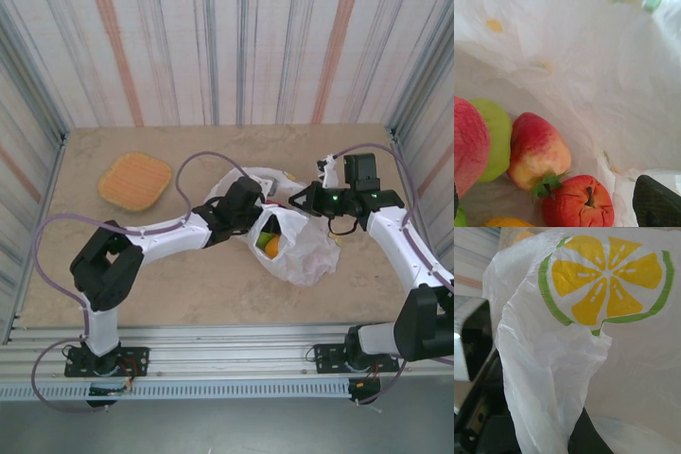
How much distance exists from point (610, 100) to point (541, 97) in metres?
0.118

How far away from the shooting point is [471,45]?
25.1 cm

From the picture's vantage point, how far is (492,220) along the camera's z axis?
0.557 ft

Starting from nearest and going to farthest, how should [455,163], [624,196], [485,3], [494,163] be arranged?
[455,163], [494,163], [485,3], [624,196]

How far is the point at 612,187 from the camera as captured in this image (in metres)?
0.310

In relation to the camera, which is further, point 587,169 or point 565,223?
point 587,169

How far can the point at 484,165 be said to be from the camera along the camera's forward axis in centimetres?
13.2

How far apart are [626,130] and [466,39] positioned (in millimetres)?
251

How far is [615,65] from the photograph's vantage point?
0.390 meters

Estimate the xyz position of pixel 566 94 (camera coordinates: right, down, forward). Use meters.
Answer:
(-0.002, -0.026, 0.315)

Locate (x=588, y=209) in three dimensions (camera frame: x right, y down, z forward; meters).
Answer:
(0.017, 0.083, 0.207)

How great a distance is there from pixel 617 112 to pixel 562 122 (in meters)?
0.103

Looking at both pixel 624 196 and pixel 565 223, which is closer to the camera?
pixel 565 223

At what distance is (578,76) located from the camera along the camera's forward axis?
339 mm

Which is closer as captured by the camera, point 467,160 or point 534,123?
point 467,160

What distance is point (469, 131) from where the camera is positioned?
0.122 metres

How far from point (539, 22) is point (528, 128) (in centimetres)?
18.5

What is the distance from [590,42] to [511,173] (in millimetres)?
254

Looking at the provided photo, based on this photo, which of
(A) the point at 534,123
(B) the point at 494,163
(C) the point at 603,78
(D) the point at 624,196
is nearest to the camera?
(B) the point at 494,163

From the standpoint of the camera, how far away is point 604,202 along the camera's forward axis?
8.66 inches

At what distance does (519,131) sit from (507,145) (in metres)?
0.024

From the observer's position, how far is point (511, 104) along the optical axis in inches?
10.11

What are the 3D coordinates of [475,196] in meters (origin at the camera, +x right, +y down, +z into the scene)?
(-0.082, 0.074, 0.203)
